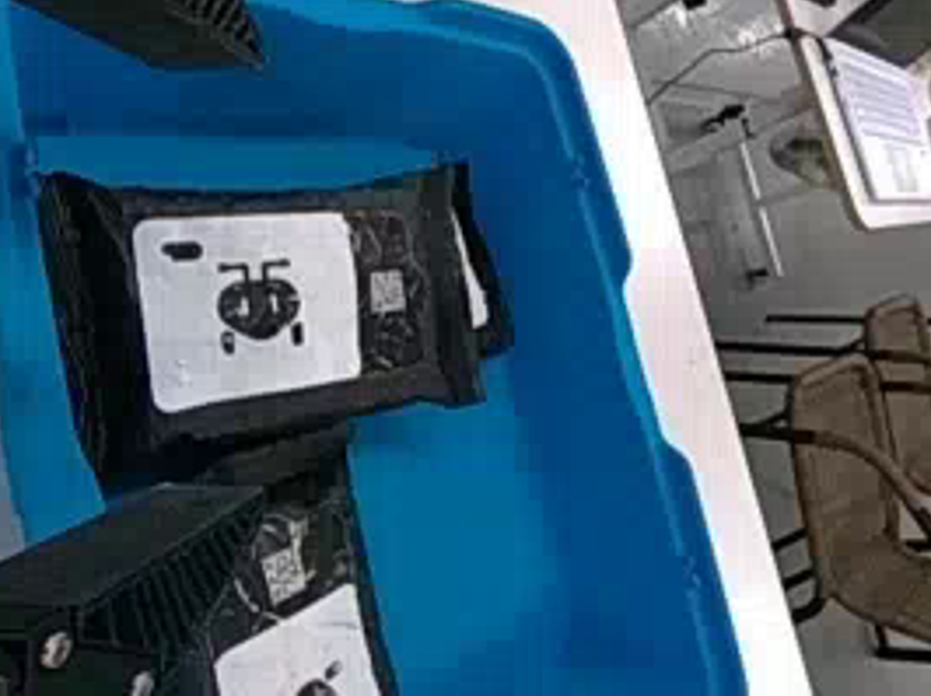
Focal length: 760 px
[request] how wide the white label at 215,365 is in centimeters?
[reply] 6.4 centimetres.
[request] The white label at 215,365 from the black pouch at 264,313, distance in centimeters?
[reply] 2.1 centimetres.
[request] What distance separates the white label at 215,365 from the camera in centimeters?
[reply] 22.4 centimetres.
